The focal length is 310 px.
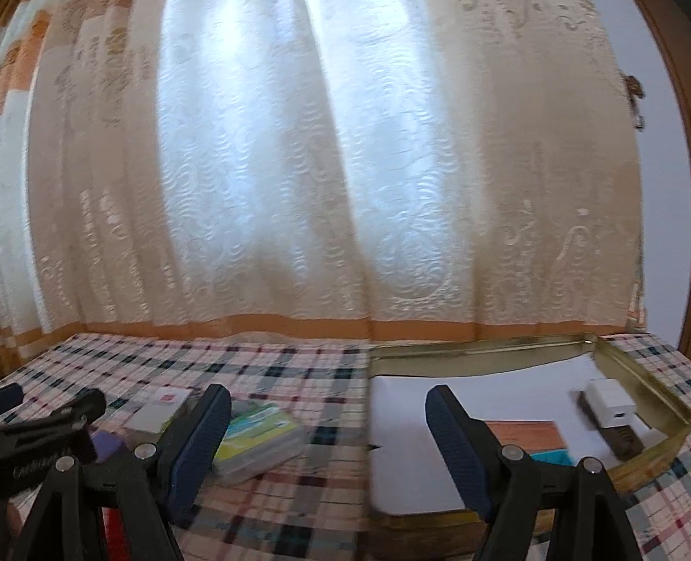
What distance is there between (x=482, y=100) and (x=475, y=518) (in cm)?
42.5

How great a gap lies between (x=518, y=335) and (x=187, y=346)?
496 mm

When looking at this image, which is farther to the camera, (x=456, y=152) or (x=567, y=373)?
(x=456, y=152)

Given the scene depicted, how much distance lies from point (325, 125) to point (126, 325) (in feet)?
1.580

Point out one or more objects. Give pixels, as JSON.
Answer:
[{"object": "gold tray", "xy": [644, 392]}]

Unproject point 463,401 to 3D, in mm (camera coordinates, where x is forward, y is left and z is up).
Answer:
(261, -114, -112)

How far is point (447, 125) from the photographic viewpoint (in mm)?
321

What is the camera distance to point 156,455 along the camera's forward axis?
5.9 centimetres

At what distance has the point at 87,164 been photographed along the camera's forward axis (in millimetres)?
377

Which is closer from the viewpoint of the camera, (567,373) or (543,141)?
(567,373)

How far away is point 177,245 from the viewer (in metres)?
0.399

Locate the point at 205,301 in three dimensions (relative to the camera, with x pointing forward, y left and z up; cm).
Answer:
(43.1, 21.2, -2.9)

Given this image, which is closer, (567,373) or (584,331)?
(567,373)

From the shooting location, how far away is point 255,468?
18.9 cm

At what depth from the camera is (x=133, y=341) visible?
447 mm

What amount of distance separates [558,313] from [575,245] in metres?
0.102

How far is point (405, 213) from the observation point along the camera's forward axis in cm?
36.3

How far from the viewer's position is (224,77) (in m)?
0.372
